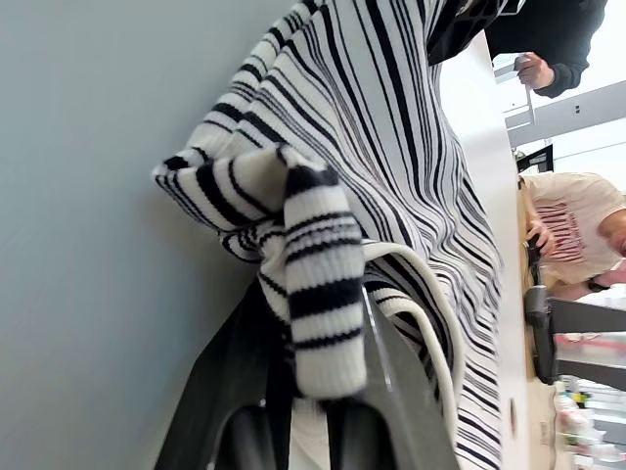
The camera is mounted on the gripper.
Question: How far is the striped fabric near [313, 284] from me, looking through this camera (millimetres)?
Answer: 55 mm

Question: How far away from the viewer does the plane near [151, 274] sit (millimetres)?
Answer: I can't find the plane in this picture.

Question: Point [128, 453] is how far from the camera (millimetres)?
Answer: 66 mm

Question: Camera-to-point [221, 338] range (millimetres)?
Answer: 64 mm

